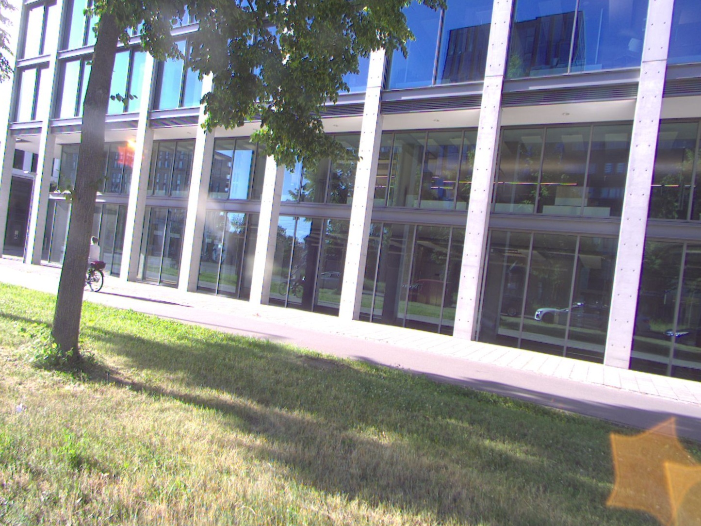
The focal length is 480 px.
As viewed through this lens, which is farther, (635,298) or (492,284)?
(492,284)

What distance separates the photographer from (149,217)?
84.4ft

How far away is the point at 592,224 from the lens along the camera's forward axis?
1428cm

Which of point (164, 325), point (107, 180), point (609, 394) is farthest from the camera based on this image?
point (164, 325)

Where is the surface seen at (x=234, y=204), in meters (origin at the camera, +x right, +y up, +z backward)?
(-5.03, 2.44, -20.41)

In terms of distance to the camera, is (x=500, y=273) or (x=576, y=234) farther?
(x=500, y=273)

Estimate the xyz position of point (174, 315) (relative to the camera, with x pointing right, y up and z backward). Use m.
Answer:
(-4.53, -1.31, -12.00)

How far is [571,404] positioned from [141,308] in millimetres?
10438

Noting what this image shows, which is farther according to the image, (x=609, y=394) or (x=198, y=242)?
(x=198, y=242)

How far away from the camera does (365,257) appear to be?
15.8 metres

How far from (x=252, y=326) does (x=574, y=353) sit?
10638 mm

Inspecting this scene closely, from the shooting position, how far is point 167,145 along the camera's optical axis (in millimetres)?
23793

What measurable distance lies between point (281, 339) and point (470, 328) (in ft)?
19.6

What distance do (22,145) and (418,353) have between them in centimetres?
2935

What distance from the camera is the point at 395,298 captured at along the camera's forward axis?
18613mm

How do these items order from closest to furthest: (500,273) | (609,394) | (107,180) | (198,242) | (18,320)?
(107,180) → (18,320) → (609,394) → (500,273) → (198,242)

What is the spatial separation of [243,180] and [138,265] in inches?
237

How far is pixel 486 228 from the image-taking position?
46.0ft

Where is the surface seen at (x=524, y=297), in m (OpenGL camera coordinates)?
(5.26, -1.02, -15.01)

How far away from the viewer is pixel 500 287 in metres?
15.5

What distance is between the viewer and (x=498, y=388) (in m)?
8.07

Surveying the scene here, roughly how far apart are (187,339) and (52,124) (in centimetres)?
2207

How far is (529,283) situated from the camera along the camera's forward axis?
1505cm
